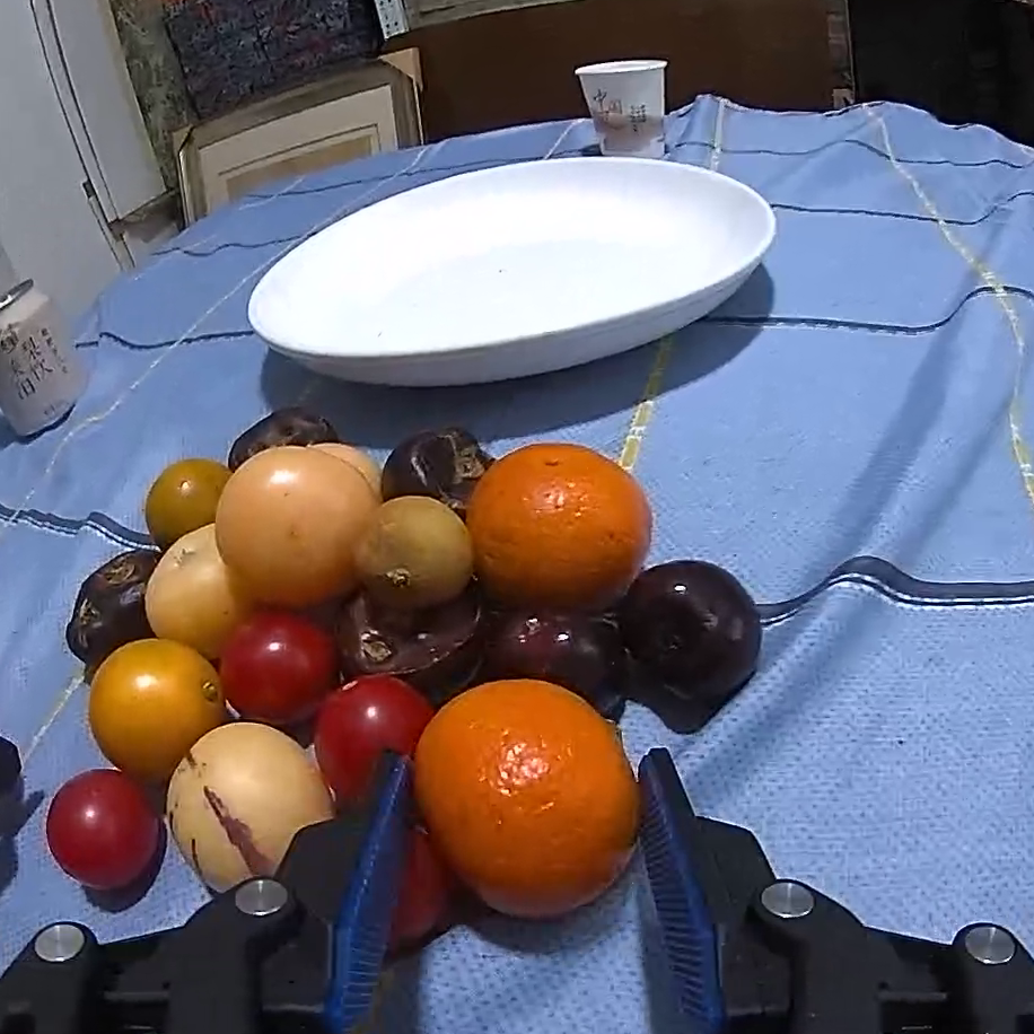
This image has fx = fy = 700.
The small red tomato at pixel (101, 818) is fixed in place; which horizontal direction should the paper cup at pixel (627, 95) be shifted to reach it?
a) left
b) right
a) left
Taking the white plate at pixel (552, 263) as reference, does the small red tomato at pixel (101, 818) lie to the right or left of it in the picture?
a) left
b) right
a) left
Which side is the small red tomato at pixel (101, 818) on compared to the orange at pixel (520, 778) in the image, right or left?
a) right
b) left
b) left
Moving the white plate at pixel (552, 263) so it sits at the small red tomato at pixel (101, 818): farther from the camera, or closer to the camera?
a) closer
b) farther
a) closer
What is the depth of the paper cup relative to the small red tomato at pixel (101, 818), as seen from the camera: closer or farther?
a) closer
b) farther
b) farther
